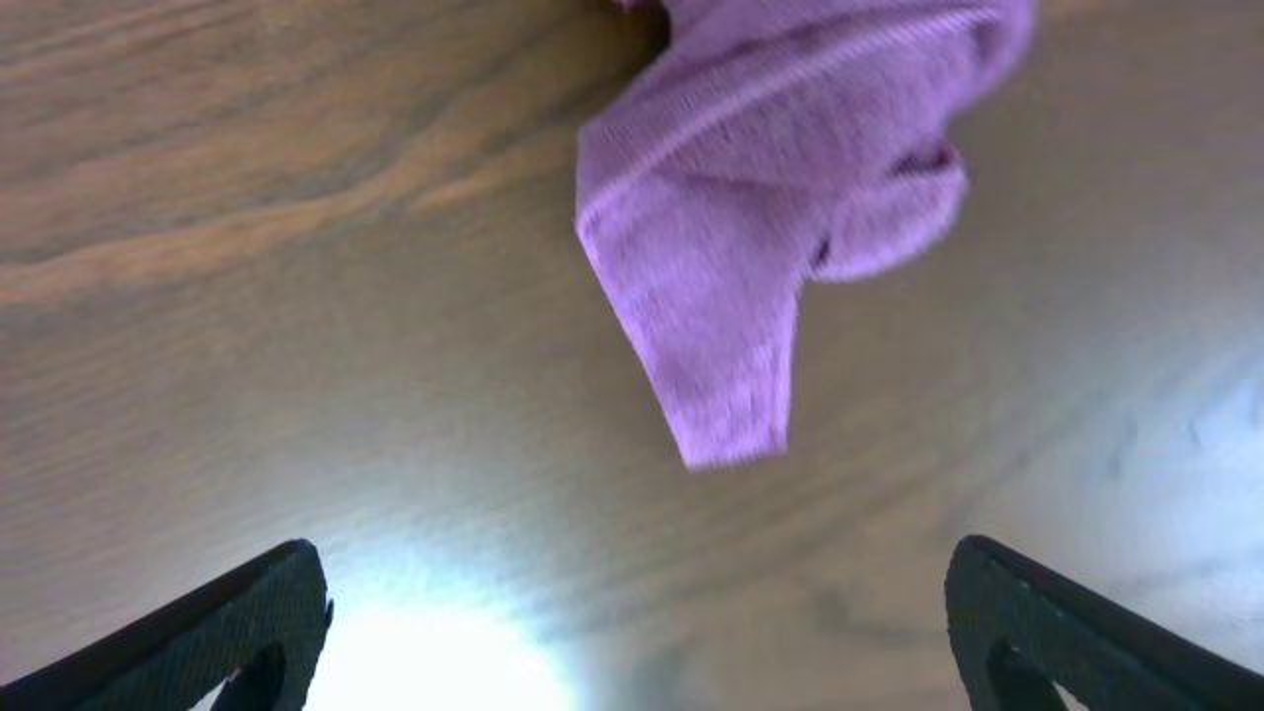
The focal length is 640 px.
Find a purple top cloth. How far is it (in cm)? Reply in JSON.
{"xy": [775, 174], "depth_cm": 19.9}
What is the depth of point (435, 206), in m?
0.222
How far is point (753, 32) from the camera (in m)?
0.186
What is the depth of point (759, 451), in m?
0.237
